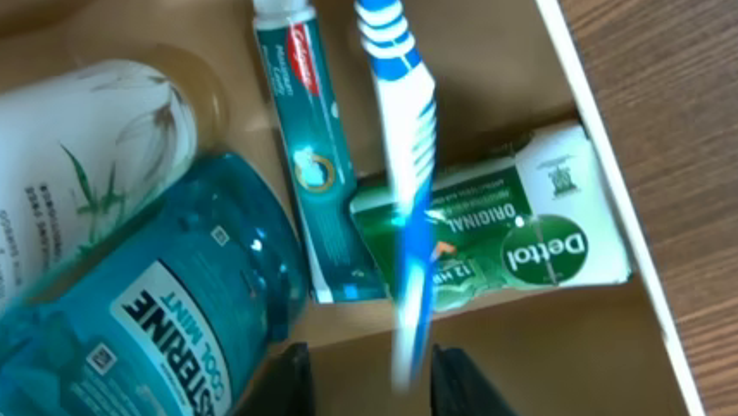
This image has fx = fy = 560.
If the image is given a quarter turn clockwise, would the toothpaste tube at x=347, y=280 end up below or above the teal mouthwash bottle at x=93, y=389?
below
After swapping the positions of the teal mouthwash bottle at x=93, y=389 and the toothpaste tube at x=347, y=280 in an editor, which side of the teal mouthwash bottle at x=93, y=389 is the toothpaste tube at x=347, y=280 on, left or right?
left
